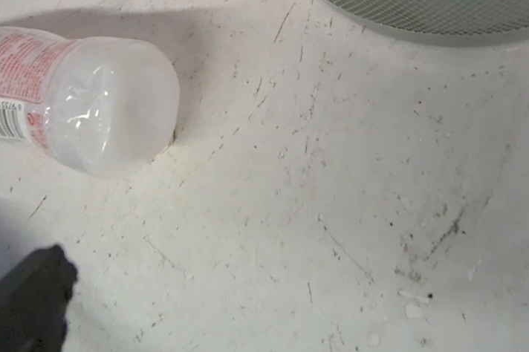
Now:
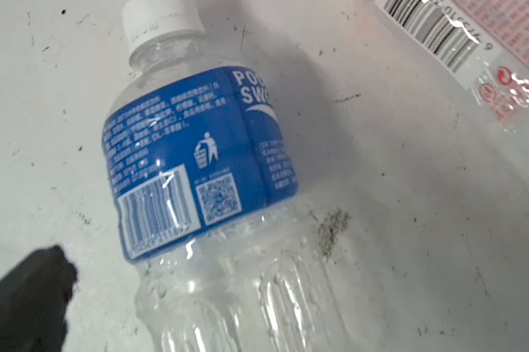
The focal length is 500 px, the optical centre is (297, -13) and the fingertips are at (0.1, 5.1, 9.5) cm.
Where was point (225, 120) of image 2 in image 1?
out of view
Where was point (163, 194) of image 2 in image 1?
out of view
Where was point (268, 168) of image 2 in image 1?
out of view
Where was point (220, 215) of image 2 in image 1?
out of view
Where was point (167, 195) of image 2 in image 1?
out of view
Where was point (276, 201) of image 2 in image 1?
out of view
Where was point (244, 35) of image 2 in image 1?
out of view
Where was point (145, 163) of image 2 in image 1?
out of view
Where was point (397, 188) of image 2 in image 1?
[88, 241]
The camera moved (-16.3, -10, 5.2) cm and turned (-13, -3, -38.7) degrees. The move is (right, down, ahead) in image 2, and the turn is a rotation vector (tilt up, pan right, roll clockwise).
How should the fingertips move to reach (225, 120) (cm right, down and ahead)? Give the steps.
Same point in image 1: out of view, so can't triangulate
Estimated depth ≈ 16.6 cm
Right of the camera ≈ -2.4 cm
Down from the camera ≈ 4.1 cm
From the fingertips = (right, down, depth) - fingertips = (-2.4, 4.1, 16.6) - (0.1, 5.1, 9.5) = (-2.5, -1.0, 7.1) cm
If I closed now, would that point be between the fingertips? no
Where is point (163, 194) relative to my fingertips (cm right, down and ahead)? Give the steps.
Same point in image 1: out of view, so can't triangulate
Estimated depth ≈ 15.6 cm
Right of the camera ≈ -4.2 cm
Down from the camera ≈ 6.0 cm
From the fingertips = (right, down, depth) - fingertips = (-4.2, 6.0, 15.6) - (0.1, 5.1, 9.5) = (-4.3, 0.9, 6.1) cm
If I closed now, would that point be between the fingertips? no
